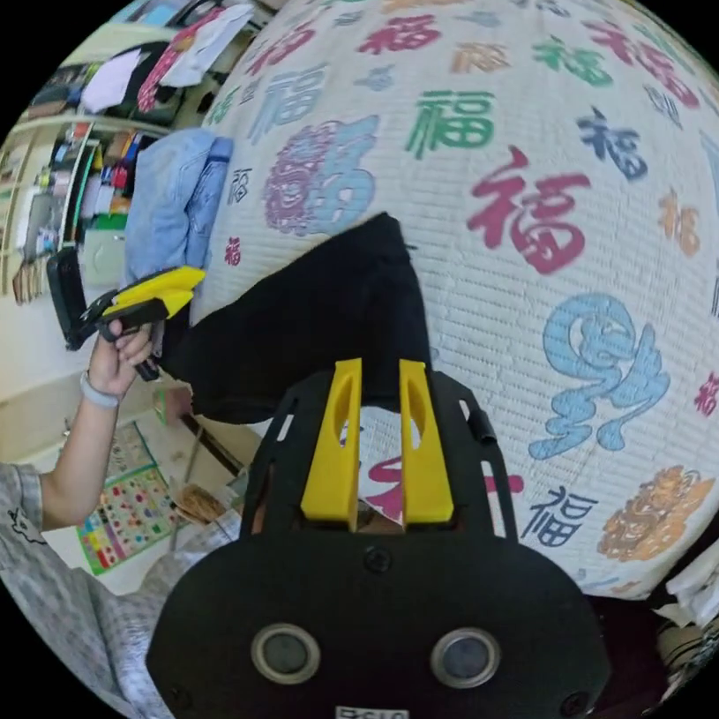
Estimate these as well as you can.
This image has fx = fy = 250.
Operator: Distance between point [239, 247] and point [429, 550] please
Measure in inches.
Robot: 16.3 in
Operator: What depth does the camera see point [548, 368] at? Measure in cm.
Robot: 17.3 cm
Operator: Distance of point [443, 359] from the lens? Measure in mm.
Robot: 220 mm
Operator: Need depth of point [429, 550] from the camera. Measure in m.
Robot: 0.043 m
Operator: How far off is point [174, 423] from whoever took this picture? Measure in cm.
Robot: 150.9 cm
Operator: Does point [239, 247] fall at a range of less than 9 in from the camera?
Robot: No
